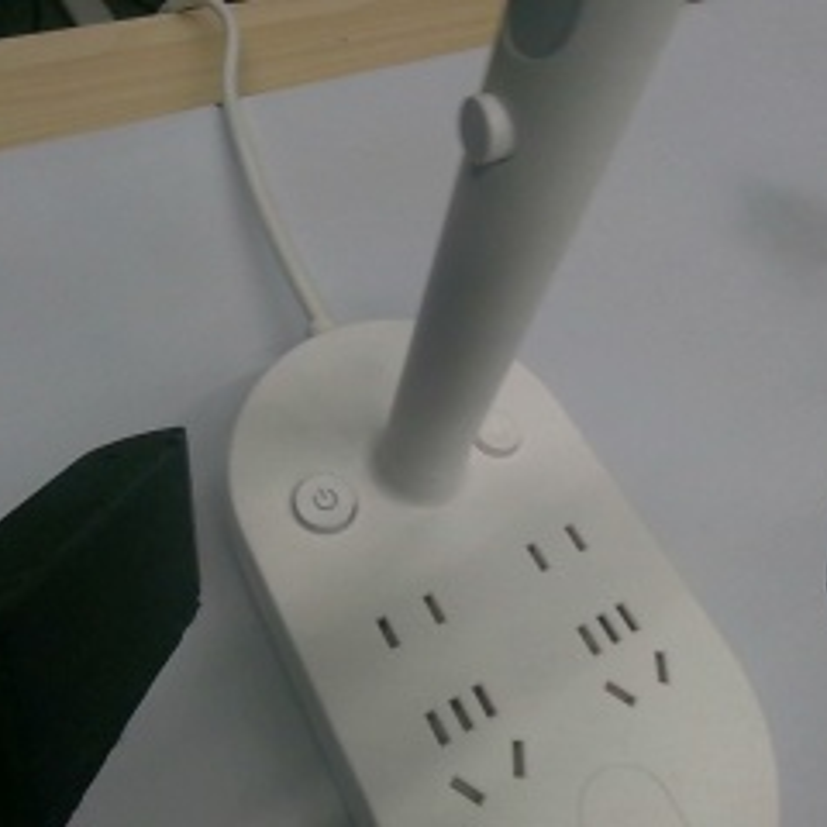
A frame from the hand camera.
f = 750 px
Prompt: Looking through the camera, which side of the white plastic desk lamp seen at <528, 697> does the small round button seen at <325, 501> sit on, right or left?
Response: left

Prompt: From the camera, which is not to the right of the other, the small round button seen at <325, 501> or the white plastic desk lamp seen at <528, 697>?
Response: the small round button

